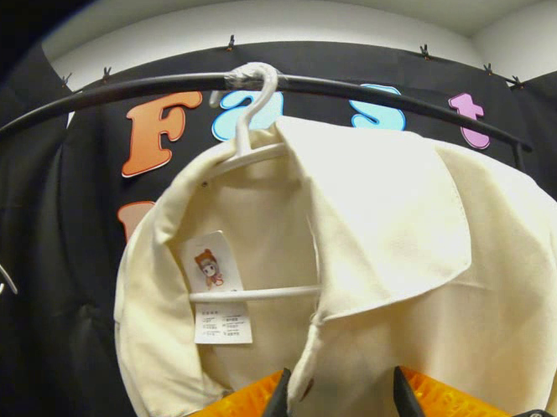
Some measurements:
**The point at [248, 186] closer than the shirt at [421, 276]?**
no

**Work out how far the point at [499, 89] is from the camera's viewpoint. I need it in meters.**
0.862

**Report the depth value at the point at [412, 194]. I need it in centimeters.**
11.2

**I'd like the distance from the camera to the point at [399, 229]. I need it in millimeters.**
103

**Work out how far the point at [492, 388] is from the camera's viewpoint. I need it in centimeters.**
7.5

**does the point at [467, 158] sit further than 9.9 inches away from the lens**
no

